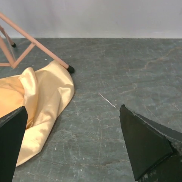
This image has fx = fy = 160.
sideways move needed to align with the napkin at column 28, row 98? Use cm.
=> 12.3 centimeters left.
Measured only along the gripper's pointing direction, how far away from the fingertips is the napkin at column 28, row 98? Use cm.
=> 18.5 centimeters.
